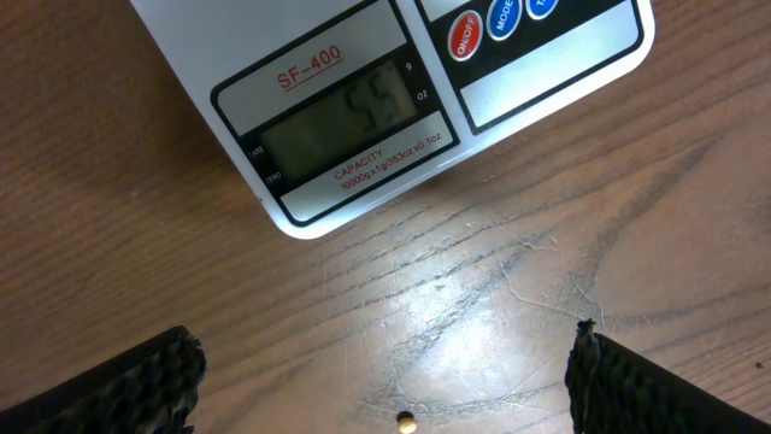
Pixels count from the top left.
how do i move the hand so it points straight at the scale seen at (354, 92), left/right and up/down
Shift 0.011 m to the left and 0.052 m up.

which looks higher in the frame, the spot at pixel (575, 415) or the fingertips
In the frame, the fingertips appear higher than the spot at pixel (575, 415).

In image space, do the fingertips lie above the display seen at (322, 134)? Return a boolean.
False.

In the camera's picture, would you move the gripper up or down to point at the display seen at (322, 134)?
Shift up.

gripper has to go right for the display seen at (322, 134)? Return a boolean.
False

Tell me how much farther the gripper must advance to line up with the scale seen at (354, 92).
It's 0.066 m.

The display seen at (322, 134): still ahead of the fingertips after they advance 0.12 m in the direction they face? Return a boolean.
False

